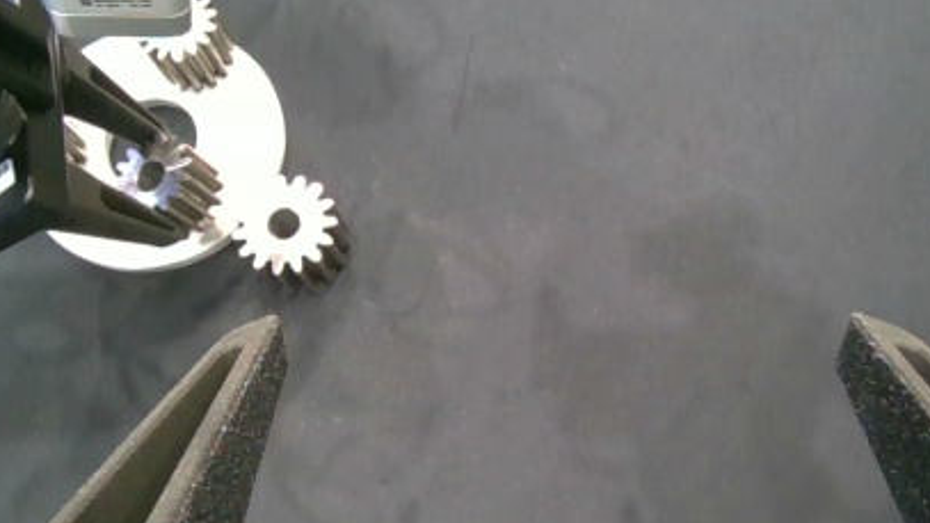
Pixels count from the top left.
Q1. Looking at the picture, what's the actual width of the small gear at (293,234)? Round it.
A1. 5 cm

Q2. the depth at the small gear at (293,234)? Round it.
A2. 38 cm

